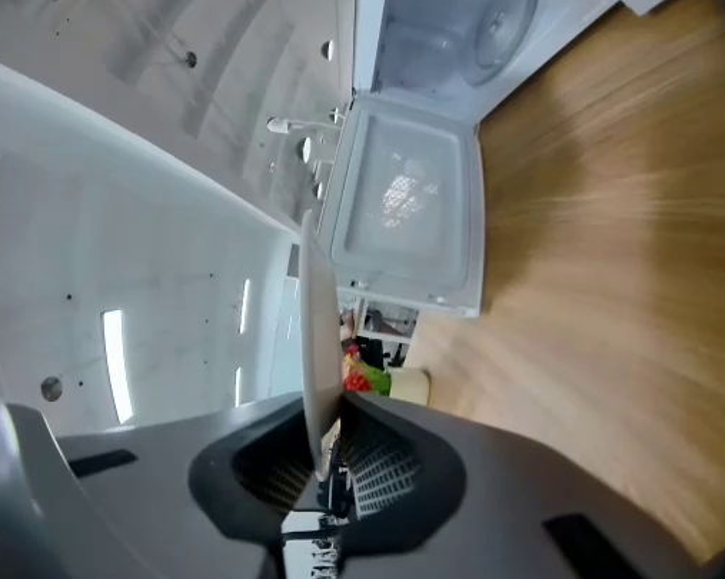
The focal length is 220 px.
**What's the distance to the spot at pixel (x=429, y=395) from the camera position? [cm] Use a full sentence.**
The spot at pixel (x=429, y=395) has a depth from the camera of 38.6 cm.

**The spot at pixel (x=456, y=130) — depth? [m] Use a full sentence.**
The distance between the lens and the spot at pixel (x=456, y=130) is 0.330 m.

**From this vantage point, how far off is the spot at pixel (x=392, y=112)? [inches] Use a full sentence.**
Looking through the camera, the spot at pixel (x=392, y=112) is about 12.5 in away.

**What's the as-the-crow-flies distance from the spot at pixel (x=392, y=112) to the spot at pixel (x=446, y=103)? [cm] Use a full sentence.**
distance from the spot at pixel (x=392, y=112) to the spot at pixel (x=446, y=103) is roughly 10.7 cm

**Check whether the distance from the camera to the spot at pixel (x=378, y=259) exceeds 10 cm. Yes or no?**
yes

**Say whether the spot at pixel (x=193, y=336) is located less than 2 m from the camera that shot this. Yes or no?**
no

